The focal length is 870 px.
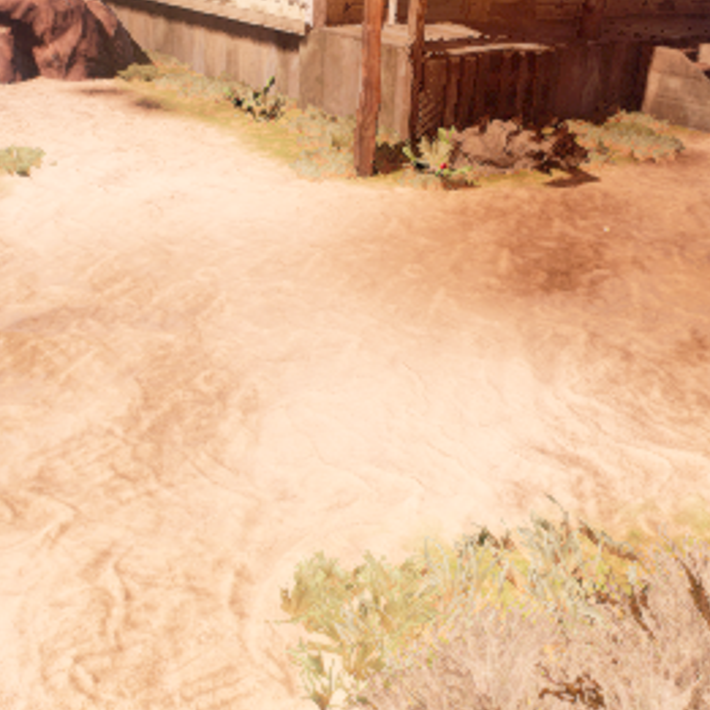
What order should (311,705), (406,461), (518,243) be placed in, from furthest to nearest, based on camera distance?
(518,243) → (406,461) → (311,705)

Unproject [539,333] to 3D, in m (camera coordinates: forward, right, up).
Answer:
(5.21, 1.12, 0.15)

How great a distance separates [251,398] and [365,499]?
38.2 inches

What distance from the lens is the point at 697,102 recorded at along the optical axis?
10.5 metres

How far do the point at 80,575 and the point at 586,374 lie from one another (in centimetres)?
278

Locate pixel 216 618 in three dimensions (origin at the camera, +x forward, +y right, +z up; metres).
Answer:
(3.10, -0.46, -0.88)

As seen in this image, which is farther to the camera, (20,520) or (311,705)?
(20,520)

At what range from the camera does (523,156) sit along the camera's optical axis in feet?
26.4

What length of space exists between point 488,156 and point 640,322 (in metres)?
2.67

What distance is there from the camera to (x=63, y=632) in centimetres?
302

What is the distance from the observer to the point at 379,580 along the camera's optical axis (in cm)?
311

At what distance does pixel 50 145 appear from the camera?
8.30 meters

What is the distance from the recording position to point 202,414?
13.9ft

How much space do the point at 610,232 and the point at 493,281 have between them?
164cm

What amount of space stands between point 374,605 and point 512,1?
35.2ft

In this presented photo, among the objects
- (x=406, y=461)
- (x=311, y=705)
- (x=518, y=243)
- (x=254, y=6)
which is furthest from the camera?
(x=254, y=6)

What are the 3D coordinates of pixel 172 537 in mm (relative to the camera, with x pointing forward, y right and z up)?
(3469, -690, -680)

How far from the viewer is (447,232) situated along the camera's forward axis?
265 inches

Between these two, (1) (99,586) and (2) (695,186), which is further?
(2) (695,186)

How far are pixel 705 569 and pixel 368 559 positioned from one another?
114 cm

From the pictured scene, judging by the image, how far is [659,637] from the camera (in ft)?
7.98

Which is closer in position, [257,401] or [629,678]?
[629,678]

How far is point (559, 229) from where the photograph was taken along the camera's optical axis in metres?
6.91
